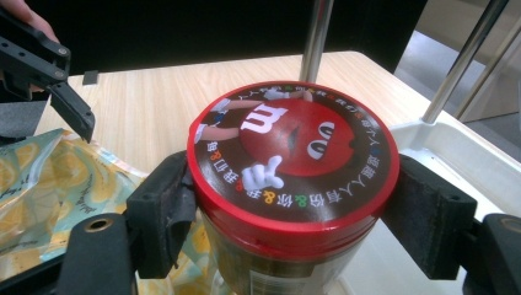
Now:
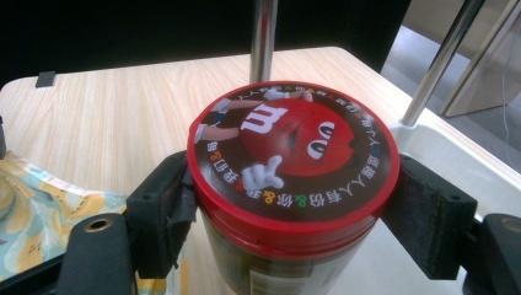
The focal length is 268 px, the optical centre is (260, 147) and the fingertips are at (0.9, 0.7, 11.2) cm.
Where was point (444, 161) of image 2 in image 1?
[462, 158]
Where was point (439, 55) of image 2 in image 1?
[459, 59]
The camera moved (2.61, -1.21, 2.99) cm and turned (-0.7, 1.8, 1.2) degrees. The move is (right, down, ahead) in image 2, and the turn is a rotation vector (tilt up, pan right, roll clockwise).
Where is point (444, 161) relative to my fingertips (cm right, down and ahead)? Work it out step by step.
Same point in image 1: (462, 158)
Lens distortion: small, but the point shifts too little to triangulate reliably
Depth ≈ 25.2 cm
Right of the camera ≈ 17.5 cm
Down from the camera ≈ 1.4 cm
From the fingertips = (right, down, depth) - fingertips = (17.5, 1.4, 25.2) - (0.9, 0.7, 11.2) = (16.6, 0.7, 14.0) cm
Would closing now pinch that exact spot? no
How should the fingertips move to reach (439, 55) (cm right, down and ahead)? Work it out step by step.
Same point in image 1: (459, 59)
Lens distortion: small
With the camera's turn undone = (459, 59) rotated by (0.7, -1.8, -1.2) degrees = (445, 53)
Parallax in x = 445 - 439 = 6 px, too small to triangulate
Depth ≈ 20.8 cm
Right of the camera ≈ 14.1 cm
Down from the camera ≈ -7.2 cm
From the fingertips = (right, down, depth) - fingertips = (14.1, -7.2, 20.8) - (0.9, 0.7, 11.2) = (13.2, -7.9, 9.6) cm
Would closing now pinch that exact spot? no
